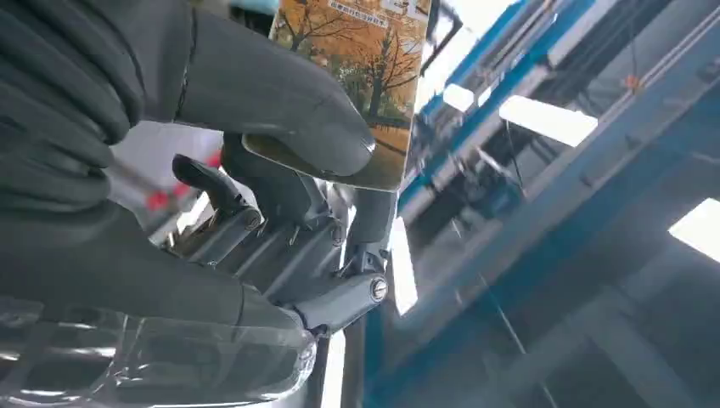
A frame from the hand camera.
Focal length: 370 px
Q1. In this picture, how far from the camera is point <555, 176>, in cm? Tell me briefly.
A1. Around 226 cm.

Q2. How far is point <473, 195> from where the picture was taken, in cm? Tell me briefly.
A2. 229 cm.

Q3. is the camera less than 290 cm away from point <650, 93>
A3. yep

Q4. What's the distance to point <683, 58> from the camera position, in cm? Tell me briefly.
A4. Looks like 195 cm.

